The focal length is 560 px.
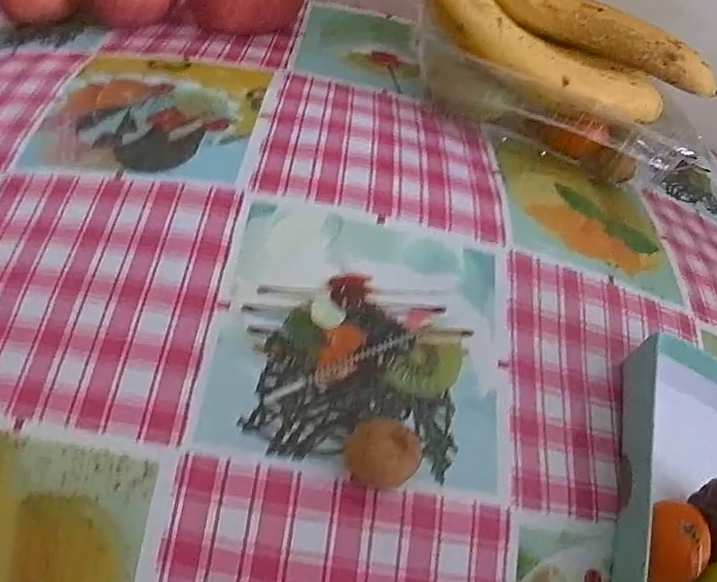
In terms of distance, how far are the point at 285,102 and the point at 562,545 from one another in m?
0.26

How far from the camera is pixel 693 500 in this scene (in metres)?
0.19

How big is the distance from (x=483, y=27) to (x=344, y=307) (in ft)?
0.58

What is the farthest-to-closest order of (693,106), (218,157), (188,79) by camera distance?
(693,106) > (188,79) > (218,157)

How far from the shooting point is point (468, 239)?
10.18 inches

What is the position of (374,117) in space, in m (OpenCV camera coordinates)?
(0.011, -0.100, 0.306)

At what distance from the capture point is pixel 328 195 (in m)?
0.26

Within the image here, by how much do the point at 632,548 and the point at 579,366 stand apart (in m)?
0.09

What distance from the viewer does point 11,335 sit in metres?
0.18

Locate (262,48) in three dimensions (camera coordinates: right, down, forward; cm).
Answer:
(-5.6, -16.6, 34.4)

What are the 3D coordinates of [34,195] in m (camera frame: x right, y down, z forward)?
(-0.146, -0.054, 0.227)

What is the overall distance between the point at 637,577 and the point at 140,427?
0.18 meters

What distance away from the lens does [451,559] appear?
0.17 meters

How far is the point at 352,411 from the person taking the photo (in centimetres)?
19.7

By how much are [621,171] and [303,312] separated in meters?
0.24

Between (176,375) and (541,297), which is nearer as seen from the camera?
(176,375)

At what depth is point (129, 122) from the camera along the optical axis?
0.26 m

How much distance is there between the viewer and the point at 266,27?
0.34 metres

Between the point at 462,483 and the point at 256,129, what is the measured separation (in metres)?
0.20

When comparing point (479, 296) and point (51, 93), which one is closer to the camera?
point (479, 296)

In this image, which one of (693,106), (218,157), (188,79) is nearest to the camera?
(218,157)

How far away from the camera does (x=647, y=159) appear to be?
0.981 feet

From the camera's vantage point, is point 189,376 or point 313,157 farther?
point 313,157
